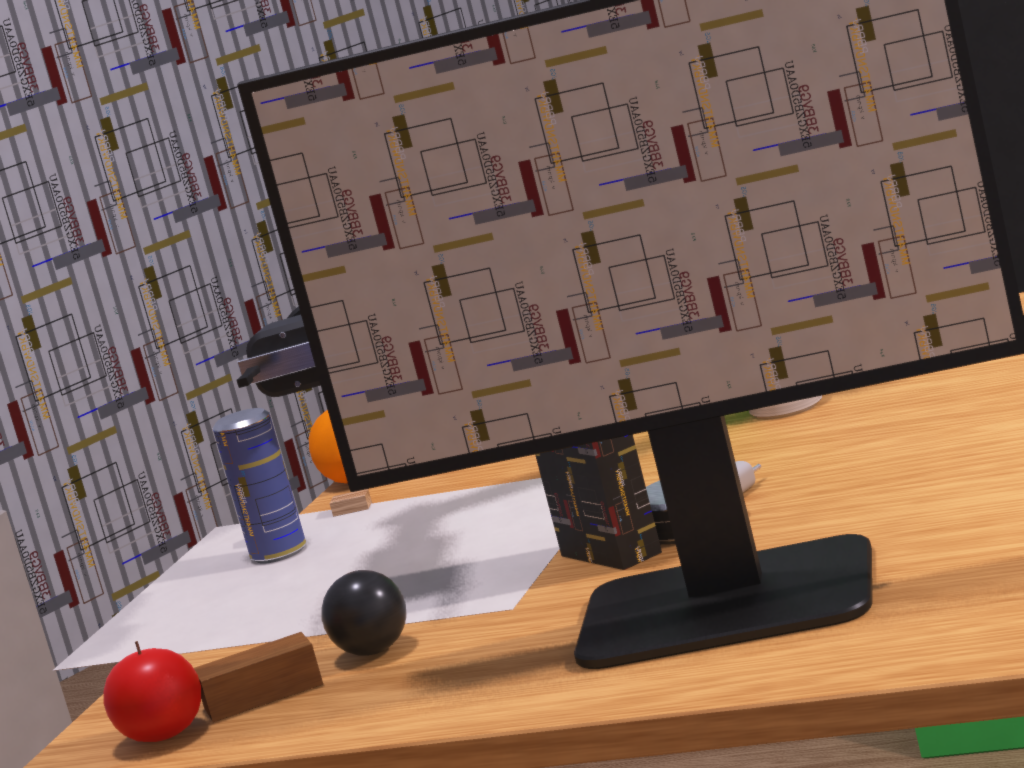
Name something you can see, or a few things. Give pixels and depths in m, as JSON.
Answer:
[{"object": "can", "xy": [259, 485], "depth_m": 2.311}, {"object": "ball", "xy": [363, 612], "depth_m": 1.980}]

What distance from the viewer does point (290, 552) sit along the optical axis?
2.33 m

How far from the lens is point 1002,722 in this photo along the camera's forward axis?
3.50 meters

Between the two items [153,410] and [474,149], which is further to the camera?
[153,410]

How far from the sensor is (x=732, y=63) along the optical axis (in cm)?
180.7

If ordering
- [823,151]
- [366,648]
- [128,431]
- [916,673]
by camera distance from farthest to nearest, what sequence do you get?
1. [128,431]
2. [366,648]
3. [823,151]
4. [916,673]

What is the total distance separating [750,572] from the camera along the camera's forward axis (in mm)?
1917

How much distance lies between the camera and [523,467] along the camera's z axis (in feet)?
7.98

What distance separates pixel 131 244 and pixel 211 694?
3133 mm

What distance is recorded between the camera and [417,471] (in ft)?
6.30

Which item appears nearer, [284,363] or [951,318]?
[951,318]

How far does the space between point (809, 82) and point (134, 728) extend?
68.8 cm

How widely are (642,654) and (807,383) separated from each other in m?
0.23

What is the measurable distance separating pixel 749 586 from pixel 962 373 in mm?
531

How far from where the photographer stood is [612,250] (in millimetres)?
1854

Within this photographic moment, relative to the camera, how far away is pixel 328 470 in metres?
2.50

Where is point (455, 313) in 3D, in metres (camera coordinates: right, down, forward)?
(-0.041, -0.052, 1.882)

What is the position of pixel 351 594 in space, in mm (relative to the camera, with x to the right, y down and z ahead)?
(-124, 162, 1985)
